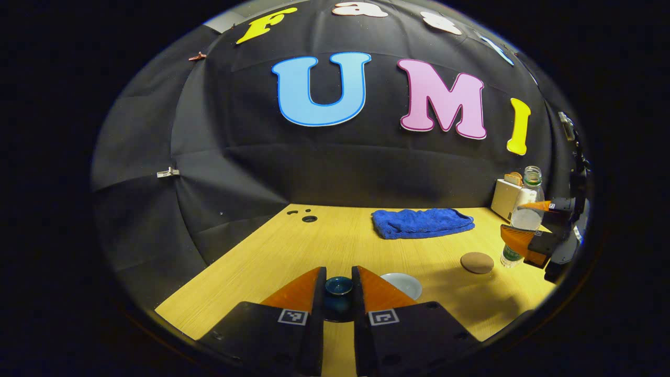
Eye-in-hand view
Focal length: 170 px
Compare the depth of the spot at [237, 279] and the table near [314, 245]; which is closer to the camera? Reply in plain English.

Between the spot at [237, 279] and the table near [314, 245], the one more in the foreground is the spot at [237, 279].

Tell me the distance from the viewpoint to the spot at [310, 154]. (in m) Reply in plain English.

In this image, the depth of the spot at [310, 154] is roughly 0.560 metres.

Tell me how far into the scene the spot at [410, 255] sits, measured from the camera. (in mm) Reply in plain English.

The spot at [410, 255] is at a depth of 347 millimetres.

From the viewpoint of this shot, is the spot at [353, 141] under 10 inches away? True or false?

False

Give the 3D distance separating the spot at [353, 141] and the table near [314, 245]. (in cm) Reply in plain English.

The estimated distance from the table near [314, 245] to the spot at [353, 141] is 38.0 centimetres.

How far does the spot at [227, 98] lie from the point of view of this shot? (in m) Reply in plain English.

The spot at [227, 98] has a depth from the camera of 0.470 metres.

